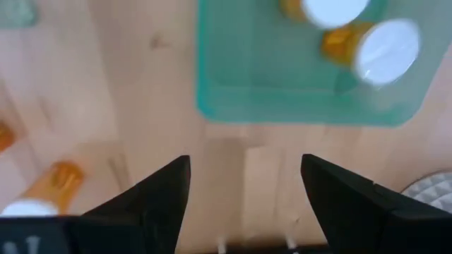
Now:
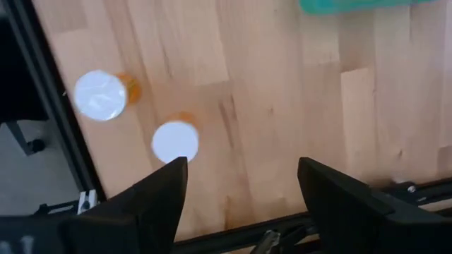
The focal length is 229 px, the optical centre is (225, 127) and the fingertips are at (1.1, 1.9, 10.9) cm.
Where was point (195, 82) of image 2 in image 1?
[80, 136]
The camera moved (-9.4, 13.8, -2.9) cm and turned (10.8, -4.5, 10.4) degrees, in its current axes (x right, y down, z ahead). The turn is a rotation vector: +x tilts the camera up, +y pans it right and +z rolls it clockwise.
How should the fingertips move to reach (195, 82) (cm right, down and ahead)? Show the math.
Same point in image 1: (80, 136)
Lens distortion: small
With the camera's turn undone = (80, 136) rotated by (-10.8, 4.5, -10.4) degrees = (107, 203)
Disparity in y = 203 - 82 = 121 px
Pixels from centre = 203 - 127 = 76 px
Depth = (focal length · move down - pixels from centre · move ahead) / disparity = (229 · 13.8 - 76 · (-2.9)) / 121 = (3160.2 - (-220.4)) / 121 = 3380.6 / 121 = 27.9 cm
Right of the camera = (x - centre x) · depth / focal length = (195 - 225) · 27.9 / 229 = -3.7 cm
Down from the camera = (y - centre y) · depth / focal length = (82 - 127) · 27.9 / 229 = -5.5 cm
Offset = (right, down, depth) - fingertips = (-3.7, -5.5, 27.9) - (1.1, 1.9, 10.9) = (-4.8, -7.4, 17.0) cm
If I closed now, would that point be between the fingertips? no
